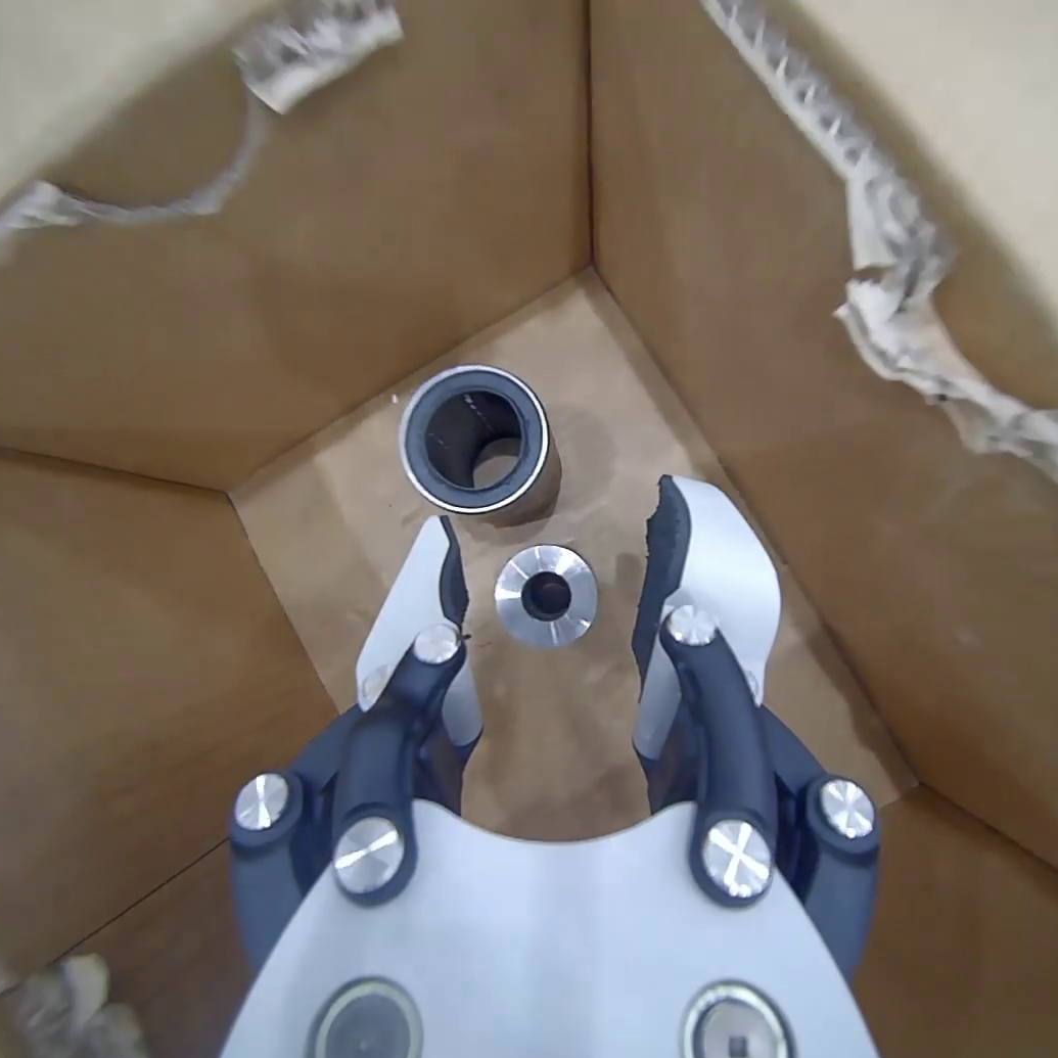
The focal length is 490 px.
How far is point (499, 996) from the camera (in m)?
0.05
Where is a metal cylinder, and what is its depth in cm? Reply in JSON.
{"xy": [471, 421], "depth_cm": 19.2}
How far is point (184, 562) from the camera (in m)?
0.19
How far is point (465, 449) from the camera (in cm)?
20.9
